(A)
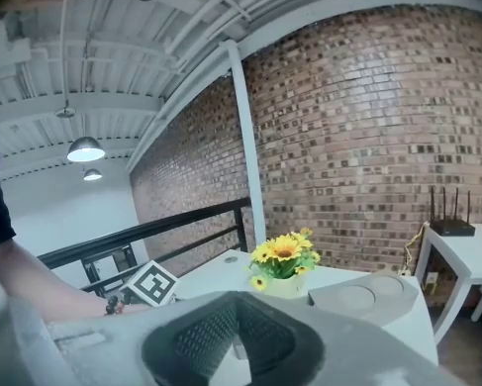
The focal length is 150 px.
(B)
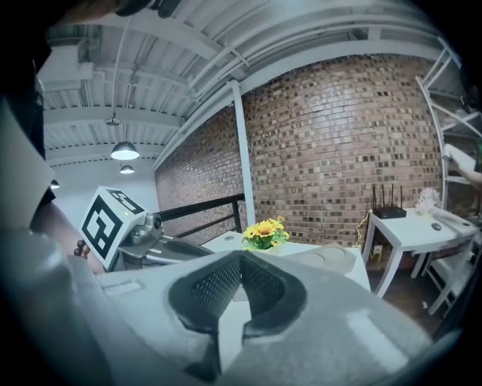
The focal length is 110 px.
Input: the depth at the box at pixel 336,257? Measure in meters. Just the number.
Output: 0.29
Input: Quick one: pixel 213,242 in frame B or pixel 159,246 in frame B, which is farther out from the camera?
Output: pixel 213,242 in frame B
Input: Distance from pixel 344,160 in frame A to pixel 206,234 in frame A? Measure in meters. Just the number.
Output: 1.80
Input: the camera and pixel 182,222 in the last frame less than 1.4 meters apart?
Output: no
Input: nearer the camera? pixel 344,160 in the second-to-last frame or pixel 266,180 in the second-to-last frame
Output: pixel 344,160 in the second-to-last frame
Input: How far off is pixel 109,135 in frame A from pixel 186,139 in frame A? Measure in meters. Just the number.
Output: 2.68
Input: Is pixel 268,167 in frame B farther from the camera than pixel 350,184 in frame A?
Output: yes
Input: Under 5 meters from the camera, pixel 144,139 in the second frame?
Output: yes
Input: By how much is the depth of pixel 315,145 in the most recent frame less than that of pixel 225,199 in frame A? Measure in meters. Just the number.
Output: 0.75
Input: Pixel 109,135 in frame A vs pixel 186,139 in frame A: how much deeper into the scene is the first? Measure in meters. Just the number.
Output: 0.89
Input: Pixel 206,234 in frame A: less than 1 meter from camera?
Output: no
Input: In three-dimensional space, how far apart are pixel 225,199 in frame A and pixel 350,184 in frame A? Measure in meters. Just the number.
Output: 1.21
